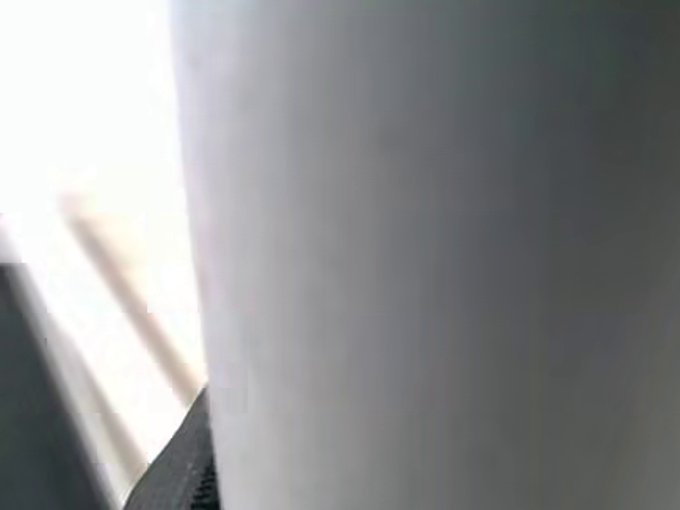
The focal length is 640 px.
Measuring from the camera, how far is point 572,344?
0.148 feet

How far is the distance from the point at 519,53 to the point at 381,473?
0.03 meters

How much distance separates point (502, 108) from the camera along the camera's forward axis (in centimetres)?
4.0

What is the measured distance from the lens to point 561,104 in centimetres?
3.9

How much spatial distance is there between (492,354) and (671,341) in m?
0.01

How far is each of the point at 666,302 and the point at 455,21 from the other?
0.080 ft

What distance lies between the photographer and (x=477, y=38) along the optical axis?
39mm

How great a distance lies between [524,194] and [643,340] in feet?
0.05

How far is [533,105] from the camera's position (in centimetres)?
3.9

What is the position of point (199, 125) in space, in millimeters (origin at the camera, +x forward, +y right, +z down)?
(49, -11, -10)

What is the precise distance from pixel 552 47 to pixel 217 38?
0.073 feet

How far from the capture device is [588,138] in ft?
0.13

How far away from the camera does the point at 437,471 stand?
0.165ft

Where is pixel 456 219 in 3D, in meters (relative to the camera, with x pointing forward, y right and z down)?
(0.043, 0.008, -0.002)

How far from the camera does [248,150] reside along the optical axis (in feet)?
0.15

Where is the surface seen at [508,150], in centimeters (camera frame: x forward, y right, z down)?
(4.1, 1.1, -0.7)

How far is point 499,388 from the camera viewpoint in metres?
0.05
